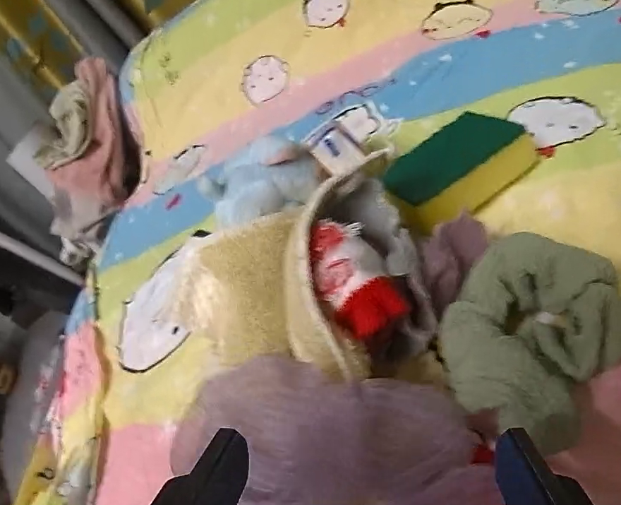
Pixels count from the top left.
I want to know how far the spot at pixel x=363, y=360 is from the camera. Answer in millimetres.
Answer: approx. 168 millimetres
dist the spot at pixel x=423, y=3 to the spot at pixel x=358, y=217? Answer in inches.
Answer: approx. 18.2 inches
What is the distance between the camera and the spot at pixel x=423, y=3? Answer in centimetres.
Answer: approx. 50.2 centimetres
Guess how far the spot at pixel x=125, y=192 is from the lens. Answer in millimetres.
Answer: approx. 745 millimetres
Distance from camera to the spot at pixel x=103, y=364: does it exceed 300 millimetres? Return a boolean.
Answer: true
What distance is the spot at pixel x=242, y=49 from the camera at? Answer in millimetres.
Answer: approx. 607 millimetres
